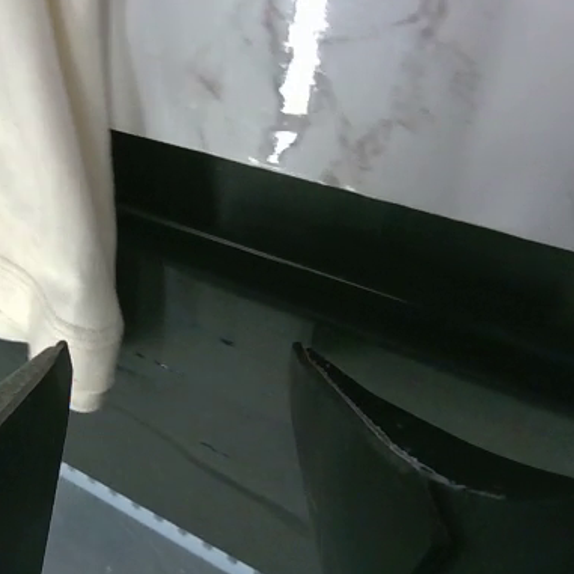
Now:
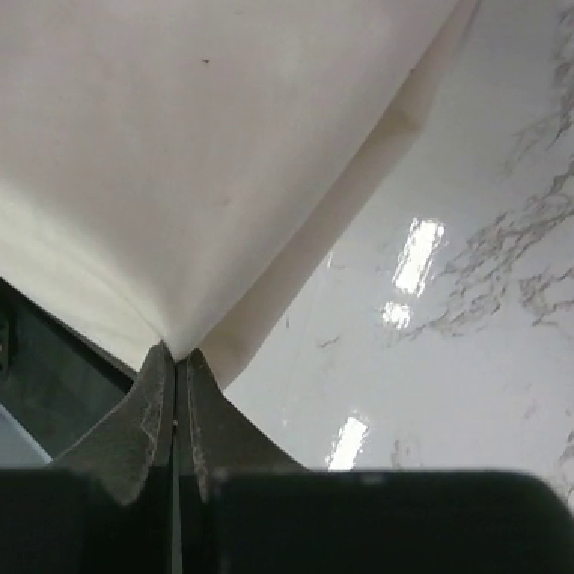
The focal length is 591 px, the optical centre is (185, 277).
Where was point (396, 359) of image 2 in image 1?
out of view
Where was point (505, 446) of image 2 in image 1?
out of view
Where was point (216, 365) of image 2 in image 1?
moved
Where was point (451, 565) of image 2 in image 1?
on the gripper
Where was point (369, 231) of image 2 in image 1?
out of view
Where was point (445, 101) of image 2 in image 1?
out of view
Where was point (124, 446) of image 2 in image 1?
on the gripper
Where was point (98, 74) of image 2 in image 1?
out of view
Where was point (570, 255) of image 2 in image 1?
out of view
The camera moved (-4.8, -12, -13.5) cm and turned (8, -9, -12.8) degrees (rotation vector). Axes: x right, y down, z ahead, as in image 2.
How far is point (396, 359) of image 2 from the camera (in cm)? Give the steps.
In image 1: out of view, so can't triangulate
Estimated depth ≈ 24.2 cm
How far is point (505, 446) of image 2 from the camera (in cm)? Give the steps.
In image 1: out of view, so can't triangulate
Estimated depth ≈ 21.9 cm
